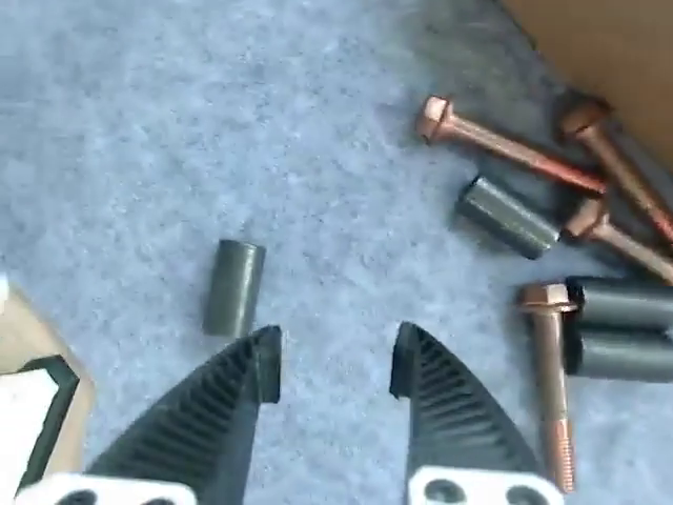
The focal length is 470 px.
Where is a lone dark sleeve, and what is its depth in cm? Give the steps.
Pixel: (233, 286)
Edges: (224, 335), (242, 241)
Apparent span = √((242 − 224)² + (335 − 241)²) = 96 px
Actual span ≈ 3.6 cm
Distance from the camera = focal length × actual span / apparent span = 470 × 3.6 / 96 = 17.6 cm
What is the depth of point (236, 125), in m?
0.191
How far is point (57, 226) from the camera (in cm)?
19.0
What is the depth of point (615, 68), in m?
0.154
